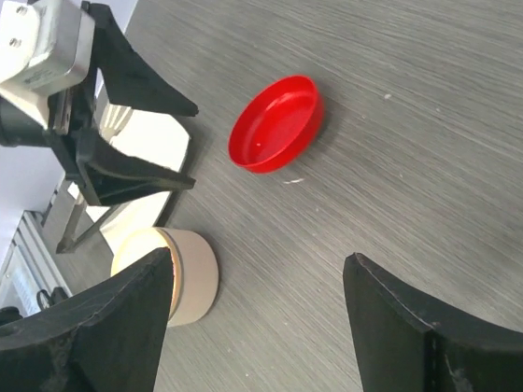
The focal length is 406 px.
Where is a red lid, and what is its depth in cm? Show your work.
Pixel: (276, 123)
Edge pixels: (237, 165), (316, 86)
Apparent size = sqrt((316 - 237)^2 + (165 - 86)^2) = 112 px
True size: about 11.2 cm
Distance from the camera = focal length * true size / apparent size = 406 * 11.2 / 112 = 40.6 cm
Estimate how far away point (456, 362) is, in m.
0.064
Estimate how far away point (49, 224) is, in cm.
74.3
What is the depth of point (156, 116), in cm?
55.3
